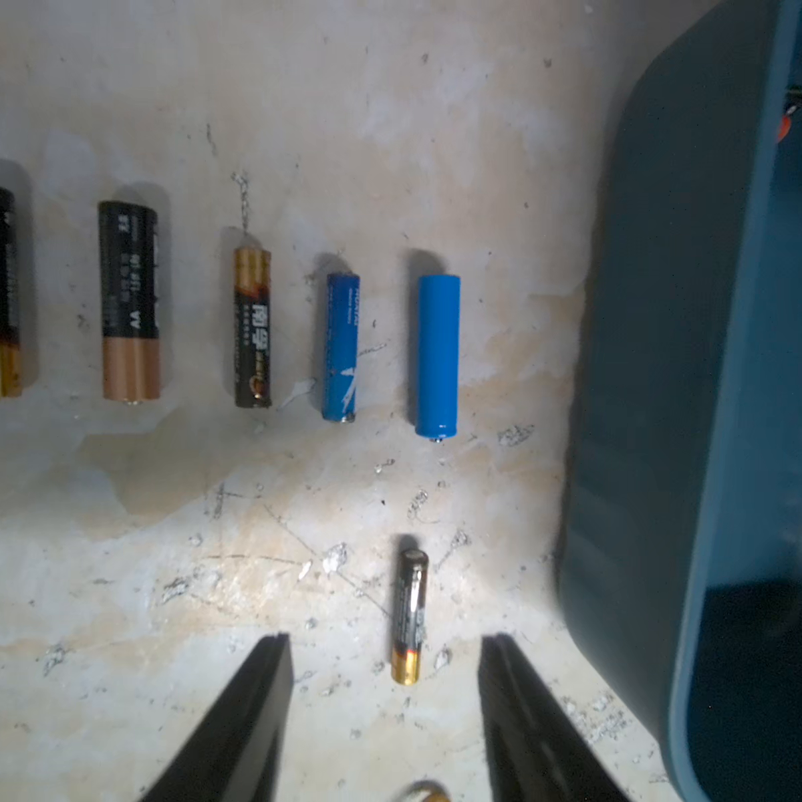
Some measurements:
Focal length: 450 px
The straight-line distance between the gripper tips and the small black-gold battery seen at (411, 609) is 2.4 in.
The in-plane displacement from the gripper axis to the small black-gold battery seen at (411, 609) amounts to 0.2 in right and 1.6 in down.
